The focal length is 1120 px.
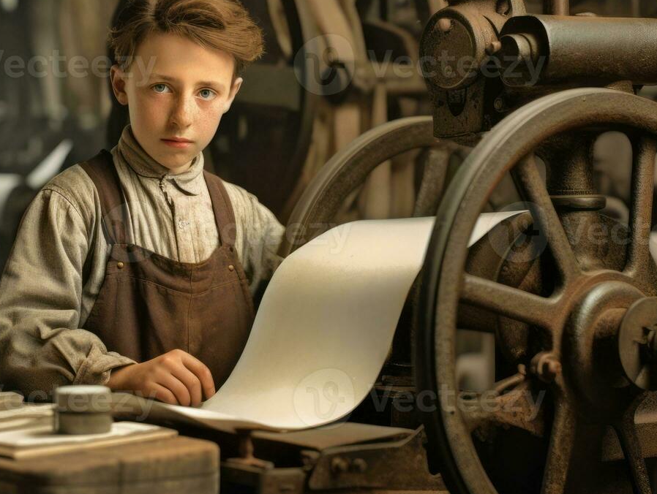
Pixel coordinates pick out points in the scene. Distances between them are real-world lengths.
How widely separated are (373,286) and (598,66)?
447 millimetres

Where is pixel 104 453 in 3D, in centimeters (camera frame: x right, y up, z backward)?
(-26, -24, -128)

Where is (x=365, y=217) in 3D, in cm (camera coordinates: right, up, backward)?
(10, 8, -291)

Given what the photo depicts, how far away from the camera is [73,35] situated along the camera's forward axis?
280cm

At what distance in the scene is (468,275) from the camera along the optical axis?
139 centimetres

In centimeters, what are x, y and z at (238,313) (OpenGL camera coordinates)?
(-15, -11, -186)

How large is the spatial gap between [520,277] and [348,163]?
0.49m

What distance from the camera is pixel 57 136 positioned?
9.21 ft

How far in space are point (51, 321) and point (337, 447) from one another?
522 mm

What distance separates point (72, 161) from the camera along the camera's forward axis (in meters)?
2.80

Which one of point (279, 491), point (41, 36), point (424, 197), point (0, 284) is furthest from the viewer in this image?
point (41, 36)

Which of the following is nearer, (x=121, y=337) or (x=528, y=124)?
(x=528, y=124)

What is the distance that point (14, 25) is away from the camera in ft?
9.06

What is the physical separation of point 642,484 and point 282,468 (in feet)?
1.70

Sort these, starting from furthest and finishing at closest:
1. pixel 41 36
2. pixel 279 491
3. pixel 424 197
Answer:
pixel 41 36 > pixel 424 197 > pixel 279 491

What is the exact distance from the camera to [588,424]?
5.08 ft

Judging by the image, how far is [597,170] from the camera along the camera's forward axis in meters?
3.28

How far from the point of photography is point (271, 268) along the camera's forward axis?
1.96 meters

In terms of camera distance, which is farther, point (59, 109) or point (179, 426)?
point (59, 109)

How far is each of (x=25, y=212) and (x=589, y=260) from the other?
851mm

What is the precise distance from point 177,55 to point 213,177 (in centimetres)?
26

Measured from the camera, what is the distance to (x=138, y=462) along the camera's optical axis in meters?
1.25

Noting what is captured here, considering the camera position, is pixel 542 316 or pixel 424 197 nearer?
pixel 542 316
